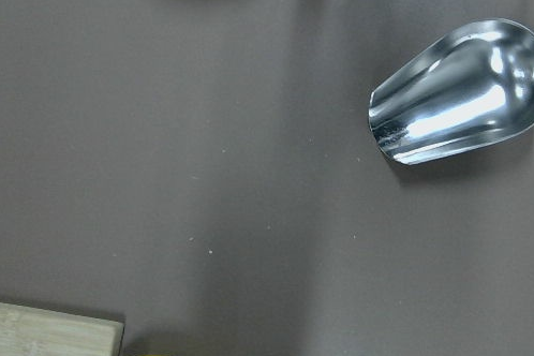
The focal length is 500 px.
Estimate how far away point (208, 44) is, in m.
0.448
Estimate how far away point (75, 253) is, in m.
0.410
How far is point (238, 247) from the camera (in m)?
0.406
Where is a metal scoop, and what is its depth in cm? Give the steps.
Location: (479, 86)
Edges: (501, 19), (533, 125)
Apparent size = √((533 - 501)² + (125 - 19)²) = 111 px
Actual size ≈ 8.8 cm
Depth = focal length × actual size / apparent size = 500 × 8.8 / 111 = 39.6 cm
